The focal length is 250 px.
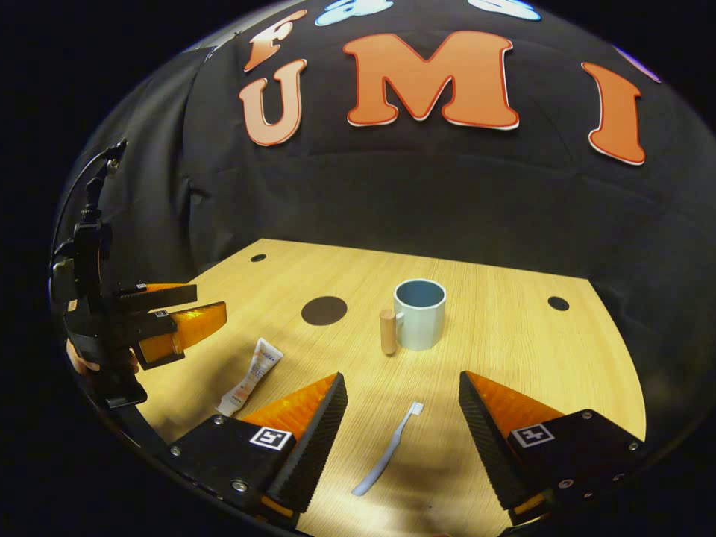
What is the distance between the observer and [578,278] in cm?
43.8

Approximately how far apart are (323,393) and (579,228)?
1.989 feet

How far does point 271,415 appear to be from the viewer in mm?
90

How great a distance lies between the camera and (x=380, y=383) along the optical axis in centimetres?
28.7

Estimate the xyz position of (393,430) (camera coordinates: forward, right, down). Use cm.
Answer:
(21.5, 3.1, 21.1)

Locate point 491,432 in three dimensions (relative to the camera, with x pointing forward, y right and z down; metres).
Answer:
(0.064, 0.050, 0.076)

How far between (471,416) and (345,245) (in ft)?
2.268

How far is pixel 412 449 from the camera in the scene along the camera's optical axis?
186 millimetres

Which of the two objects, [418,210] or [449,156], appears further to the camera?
[418,210]

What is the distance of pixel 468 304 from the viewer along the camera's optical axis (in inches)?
17.18

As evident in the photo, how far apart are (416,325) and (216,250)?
36.56 inches

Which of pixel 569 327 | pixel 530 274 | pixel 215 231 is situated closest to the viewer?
pixel 569 327

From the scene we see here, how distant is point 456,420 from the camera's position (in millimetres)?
212

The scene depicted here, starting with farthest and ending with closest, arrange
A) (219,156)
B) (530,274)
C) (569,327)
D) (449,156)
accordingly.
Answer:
(219,156), (530,274), (449,156), (569,327)

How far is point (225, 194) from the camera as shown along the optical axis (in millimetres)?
806

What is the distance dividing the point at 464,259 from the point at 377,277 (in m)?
0.239

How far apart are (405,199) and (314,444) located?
572 mm

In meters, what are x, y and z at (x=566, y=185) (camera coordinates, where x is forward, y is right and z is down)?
(0.330, 0.423, -0.209)

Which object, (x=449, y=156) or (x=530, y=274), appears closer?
(x=449, y=156)

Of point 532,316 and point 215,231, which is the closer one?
point 532,316

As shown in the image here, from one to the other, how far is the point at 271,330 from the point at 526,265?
24.39 inches

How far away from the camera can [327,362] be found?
331mm

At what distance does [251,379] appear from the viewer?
0.264 metres
